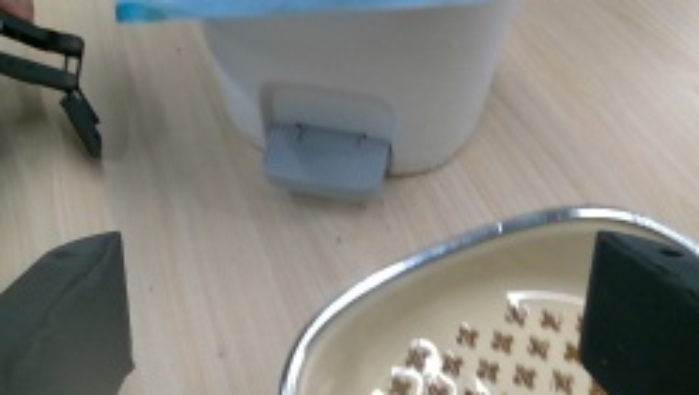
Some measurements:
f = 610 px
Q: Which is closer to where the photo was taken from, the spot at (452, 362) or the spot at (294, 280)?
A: spot at (452, 362)
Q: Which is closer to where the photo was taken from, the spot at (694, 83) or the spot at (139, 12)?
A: spot at (139, 12)
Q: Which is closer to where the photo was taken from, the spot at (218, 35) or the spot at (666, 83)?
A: spot at (218, 35)
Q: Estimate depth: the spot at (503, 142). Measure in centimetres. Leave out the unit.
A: 38.8
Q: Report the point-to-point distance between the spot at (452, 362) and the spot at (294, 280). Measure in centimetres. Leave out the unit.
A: 14.7
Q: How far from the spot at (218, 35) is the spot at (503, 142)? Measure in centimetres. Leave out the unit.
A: 18.4
